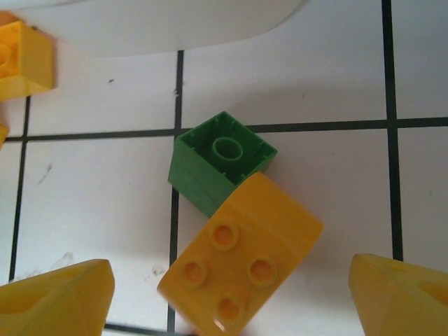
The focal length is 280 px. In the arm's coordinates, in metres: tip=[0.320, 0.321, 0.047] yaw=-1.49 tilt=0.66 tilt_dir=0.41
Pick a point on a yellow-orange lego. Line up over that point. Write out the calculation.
Yellow-orange lego: pixel (260, 234)
Where the gripper would land: (229, 273)
Offset right in the image ~ 0.011 m
Offset up in the image ~ 0.013 m
Image right, in the arm's axes = (cos(yaw), sin(yaw)) = (cos(-1.49), sin(-1.49)) = (0.081, -0.997)
Image up, in the arm's axes = (-sin(yaw), cos(yaw)) = (0.997, 0.081)
Move = offset right * image right + offset up * image up = 0.011 * (0.081, -0.997) + 0.013 * (0.997, 0.081) = (0.014, -0.010) m
Target = tip + move = (0.320, 0.321) + (0.014, -0.010) = (0.334, 0.311) m
Length of the move = sqrt(0.014**2 + (-0.010)**2) = 0.017 m
Already lined up (within 0.02 m)? 0.017 < 0.02, so yes
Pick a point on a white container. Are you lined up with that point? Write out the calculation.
White container: pixel (108, 28)
Where the gripper would land: (229, 273)
Offset right in the image ~ -0.050 m
Offset up in the image ~ 0.098 m
Image right, in the arm's axes = (cos(yaw), sin(yaw)) = (cos(-1.49), sin(-1.49)) = (0.081, -0.997)
Image up, in the arm's axes = (-sin(yaw), cos(yaw)) = (0.997, 0.081)
Move = offset right * image right + offset up * image up = -0.050 * (0.081, -0.997) + 0.098 * (0.997, 0.081) = (0.094, 0.058) m
Target = tip + move = (0.320, 0.321) + (0.094, 0.058) = (0.414, 0.379) m
Length of the move = sqrt(0.094**2 + 0.058**2) = 0.110 m
Lined up (within 0.02 m)? 0.110 >= 0.02, so no
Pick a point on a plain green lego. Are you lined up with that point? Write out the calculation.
Plain green lego: pixel (218, 153)
Where the gripper would land: (229, 273)
Offset right in the image ~ -0.006 m
Offset up in the image ~ 0.045 m
Image right, in the arm's axes = (cos(yaw), sin(yaw)) = (cos(-1.49), sin(-1.49)) = (0.081, -0.997)
Image up, in the arm's axes = (-sin(yaw), cos(yaw)) = (0.997, 0.081)
Move = offset right * image right + offset up * image up = -0.006 * (0.081, -0.997) + 0.045 * (0.997, 0.081) = (0.044, 0.010) m
Target = tip + move = (0.320, 0.321) + (0.044, 0.010) = (0.364, 0.331) m
Length of the move = sqrt(0.044**2 + 0.010**2) = 0.045 m
Lined up (within 0.02 m)? 0.045 >= 0.02, so no
